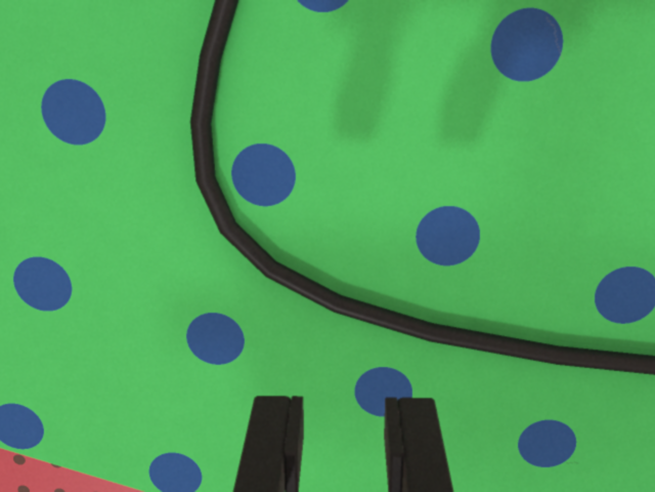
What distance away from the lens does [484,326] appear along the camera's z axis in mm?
193

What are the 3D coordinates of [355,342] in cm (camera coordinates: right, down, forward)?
(0.8, 2.8, 19.8)

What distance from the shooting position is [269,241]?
0.619 feet

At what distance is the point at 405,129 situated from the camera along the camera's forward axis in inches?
6.89

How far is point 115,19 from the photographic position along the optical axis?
17.1 centimetres

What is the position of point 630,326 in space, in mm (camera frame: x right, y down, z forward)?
(85, 23, 190)

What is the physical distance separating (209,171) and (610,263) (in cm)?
11.1

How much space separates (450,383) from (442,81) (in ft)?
0.288

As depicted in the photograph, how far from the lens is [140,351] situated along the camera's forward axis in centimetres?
20.4

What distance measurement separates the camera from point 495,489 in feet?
0.698

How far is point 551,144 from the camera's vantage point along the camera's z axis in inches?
6.84

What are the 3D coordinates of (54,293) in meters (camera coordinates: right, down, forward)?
(-0.080, 0.014, 0.200)

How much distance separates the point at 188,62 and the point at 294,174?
3.9cm

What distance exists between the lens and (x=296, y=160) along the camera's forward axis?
0.180 meters

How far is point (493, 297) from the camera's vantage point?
0.190 meters

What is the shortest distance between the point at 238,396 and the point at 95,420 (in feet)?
0.155
